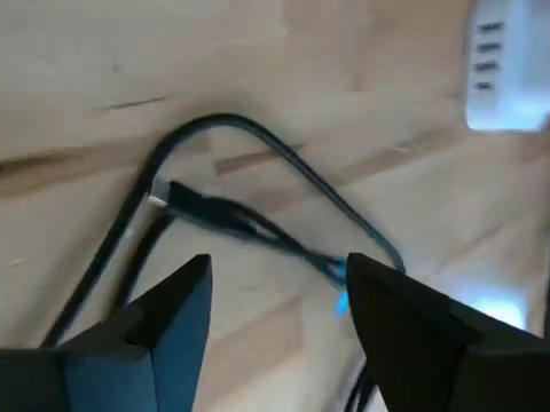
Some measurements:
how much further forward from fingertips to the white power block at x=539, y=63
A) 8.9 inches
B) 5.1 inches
B)
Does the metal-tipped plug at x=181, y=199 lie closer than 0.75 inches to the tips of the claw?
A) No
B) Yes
A)
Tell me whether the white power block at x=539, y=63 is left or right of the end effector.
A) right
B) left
A)
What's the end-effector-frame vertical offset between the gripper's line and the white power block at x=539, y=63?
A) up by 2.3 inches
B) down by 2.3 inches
A)
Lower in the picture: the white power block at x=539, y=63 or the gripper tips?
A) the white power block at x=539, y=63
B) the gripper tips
B)
